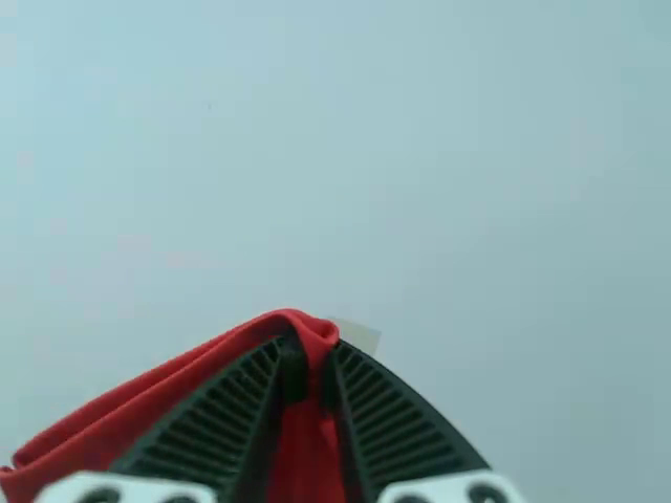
1. I want to know how far the spot at pixel 395,199 is from the camera. (in millimeters) Answer in a sentence.
I'd say 377 millimeters.
2. What's the depth to the spot at pixel 455,174 in millimeters? Tell me briefly.
Roughly 385 millimeters from the viewpoint.
3. Guess how far the spot at pixel 432,353 is from the lens. (in millimeters) Tell me briefly.
Around 359 millimeters.
